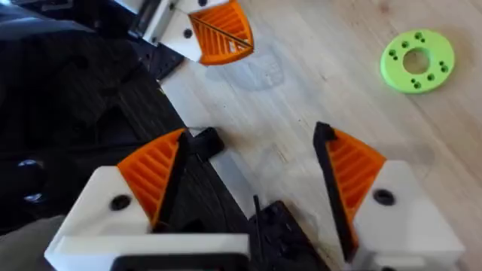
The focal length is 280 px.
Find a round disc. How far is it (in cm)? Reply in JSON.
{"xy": [424, 41], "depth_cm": 39.7}
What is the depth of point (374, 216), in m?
0.104
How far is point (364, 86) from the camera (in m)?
0.434
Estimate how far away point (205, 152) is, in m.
0.463
